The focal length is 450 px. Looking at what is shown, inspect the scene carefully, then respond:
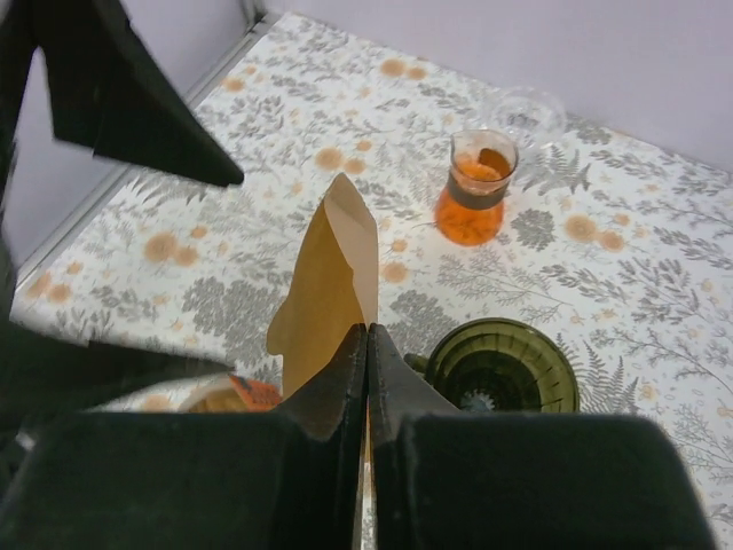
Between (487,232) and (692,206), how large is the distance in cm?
28.4

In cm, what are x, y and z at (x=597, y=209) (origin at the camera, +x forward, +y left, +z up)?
(59.7, -30.3, 9.5)

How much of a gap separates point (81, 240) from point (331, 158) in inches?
14.54

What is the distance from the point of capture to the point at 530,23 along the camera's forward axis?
586mm

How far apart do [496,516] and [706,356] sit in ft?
2.02

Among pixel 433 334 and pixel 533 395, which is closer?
pixel 533 395

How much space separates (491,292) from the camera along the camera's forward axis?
55.7cm

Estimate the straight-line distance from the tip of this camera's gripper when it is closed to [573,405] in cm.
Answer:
21.6

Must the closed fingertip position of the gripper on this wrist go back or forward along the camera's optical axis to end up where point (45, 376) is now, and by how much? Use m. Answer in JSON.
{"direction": "back", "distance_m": 0.044}

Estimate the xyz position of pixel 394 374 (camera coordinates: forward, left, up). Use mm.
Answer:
(99, -5, -21)

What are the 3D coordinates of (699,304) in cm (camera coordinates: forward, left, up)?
(53.7, -39.7, -2.9)

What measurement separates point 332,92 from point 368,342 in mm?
663

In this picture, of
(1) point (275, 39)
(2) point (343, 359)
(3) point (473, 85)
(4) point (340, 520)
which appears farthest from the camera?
(1) point (275, 39)

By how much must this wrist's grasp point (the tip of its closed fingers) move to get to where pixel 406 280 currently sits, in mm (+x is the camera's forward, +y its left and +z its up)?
(421, -46, 19)

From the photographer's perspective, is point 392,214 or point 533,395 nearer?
point 533,395

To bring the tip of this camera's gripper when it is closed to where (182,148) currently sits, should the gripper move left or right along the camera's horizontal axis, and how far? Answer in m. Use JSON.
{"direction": "left", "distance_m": 0.078}

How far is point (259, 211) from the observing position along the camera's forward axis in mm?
624

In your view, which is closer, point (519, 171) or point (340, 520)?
point (340, 520)

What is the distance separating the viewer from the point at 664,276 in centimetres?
55.4

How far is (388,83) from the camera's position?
0.71 metres

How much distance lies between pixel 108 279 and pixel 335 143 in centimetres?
36.6

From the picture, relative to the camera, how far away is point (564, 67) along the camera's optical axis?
612mm

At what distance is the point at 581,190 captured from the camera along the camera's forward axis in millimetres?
610

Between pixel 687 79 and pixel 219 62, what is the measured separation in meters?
0.71

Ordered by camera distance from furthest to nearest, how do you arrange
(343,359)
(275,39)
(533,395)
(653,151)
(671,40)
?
(275,39) → (653,151) → (671,40) → (533,395) → (343,359)

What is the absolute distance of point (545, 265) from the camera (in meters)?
0.57

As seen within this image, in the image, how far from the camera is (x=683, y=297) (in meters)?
0.54
